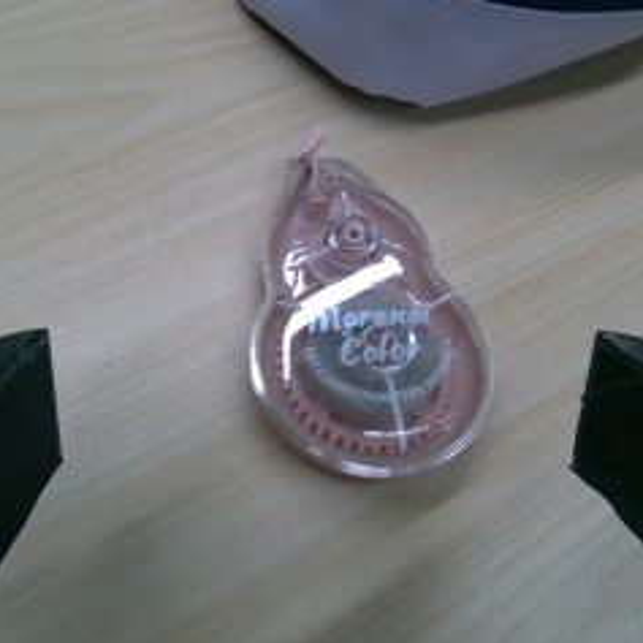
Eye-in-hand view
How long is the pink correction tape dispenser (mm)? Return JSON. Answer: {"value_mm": 71}
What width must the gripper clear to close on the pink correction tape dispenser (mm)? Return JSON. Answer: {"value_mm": 49}
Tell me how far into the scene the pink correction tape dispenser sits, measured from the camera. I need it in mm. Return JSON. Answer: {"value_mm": 122}
